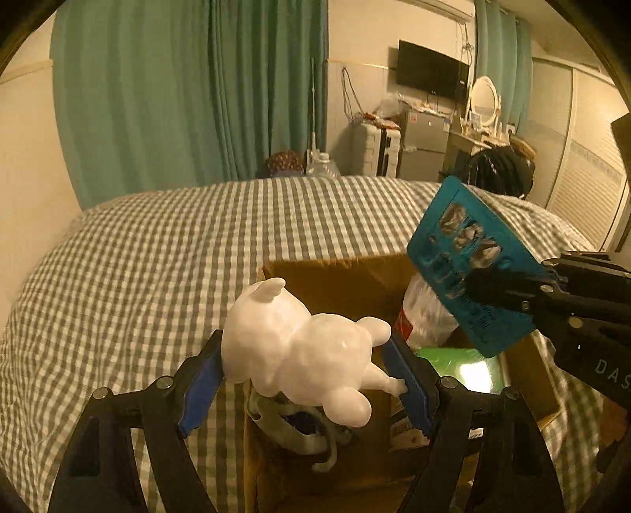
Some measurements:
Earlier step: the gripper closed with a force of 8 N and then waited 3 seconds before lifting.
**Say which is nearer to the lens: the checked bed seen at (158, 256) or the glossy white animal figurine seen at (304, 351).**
the glossy white animal figurine

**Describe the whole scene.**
A two-fingered gripper holds a shiny white animal-shaped figure over an open cardboard box on a checked bed, while another black gripper on the right holds a flat blue item. The box has several things in it, including something green and shiny. Behind the bed are curtains, a suitcase, a wall-mounted screen and an oval mirror.

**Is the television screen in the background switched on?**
No, the screen is dark.

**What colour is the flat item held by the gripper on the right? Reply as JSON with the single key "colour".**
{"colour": "blue"}

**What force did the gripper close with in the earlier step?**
The gripper closed with a force of 8 N.

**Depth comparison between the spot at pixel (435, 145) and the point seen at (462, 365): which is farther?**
the spot at pixel (435, 145)

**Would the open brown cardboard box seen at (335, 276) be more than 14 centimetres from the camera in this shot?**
yes

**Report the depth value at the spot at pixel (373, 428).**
16.5 centimetres

